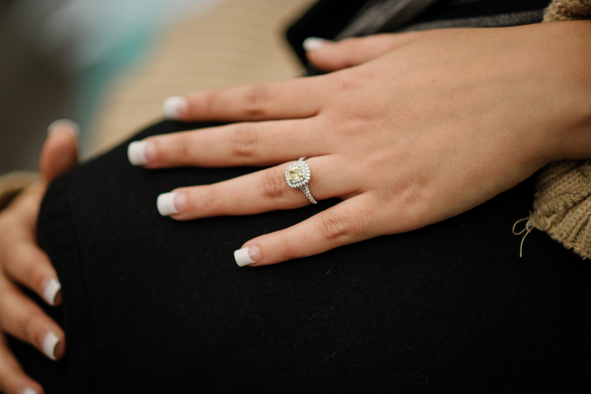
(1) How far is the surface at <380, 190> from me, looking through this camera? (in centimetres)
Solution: 16.9 cm.
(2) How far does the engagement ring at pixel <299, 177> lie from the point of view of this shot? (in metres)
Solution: 0.172 m.
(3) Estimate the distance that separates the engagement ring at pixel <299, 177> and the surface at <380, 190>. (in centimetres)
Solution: 3.2 cm.
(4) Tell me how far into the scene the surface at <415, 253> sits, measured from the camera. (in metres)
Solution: 0.171 m.
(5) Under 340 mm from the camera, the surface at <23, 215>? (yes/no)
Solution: Yes.
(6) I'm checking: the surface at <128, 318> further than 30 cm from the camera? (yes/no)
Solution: No.
